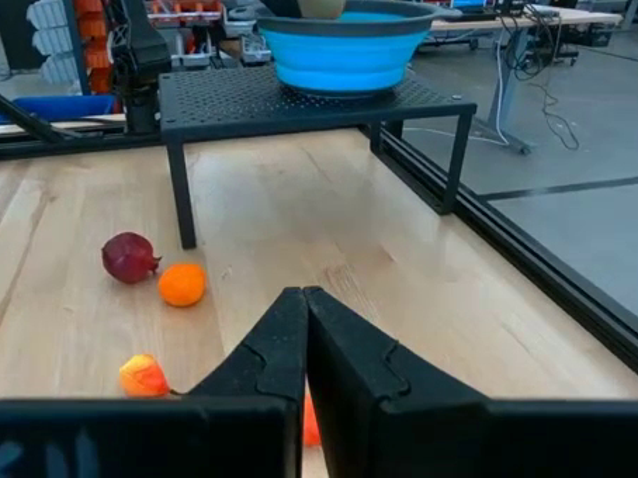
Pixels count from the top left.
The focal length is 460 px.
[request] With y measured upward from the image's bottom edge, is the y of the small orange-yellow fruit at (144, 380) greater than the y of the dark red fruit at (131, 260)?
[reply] no
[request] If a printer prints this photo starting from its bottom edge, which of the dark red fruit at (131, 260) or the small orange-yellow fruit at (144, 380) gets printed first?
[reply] the small orange-yellow fruit
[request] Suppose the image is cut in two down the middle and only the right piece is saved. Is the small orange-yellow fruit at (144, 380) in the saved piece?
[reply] no
